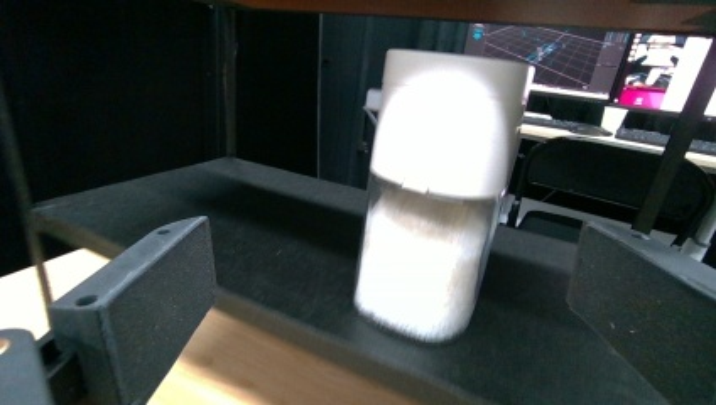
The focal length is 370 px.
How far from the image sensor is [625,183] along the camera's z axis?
945 mm

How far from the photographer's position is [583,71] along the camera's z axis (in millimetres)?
1384

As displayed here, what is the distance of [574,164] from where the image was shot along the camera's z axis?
3.224ft

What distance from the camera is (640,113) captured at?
4.387ft

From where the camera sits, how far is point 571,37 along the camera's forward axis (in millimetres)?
1378

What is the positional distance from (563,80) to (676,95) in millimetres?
357

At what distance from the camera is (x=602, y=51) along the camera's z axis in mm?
1341

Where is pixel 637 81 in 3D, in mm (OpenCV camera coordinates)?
(1005, -432, 1306)

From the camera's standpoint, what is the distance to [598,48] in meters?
1.342

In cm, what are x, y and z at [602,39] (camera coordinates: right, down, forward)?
(89.6, -59.6, 133.3)

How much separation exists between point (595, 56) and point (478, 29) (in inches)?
17.91

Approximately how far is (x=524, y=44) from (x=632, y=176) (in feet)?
2.557

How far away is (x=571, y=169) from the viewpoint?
3.262ft
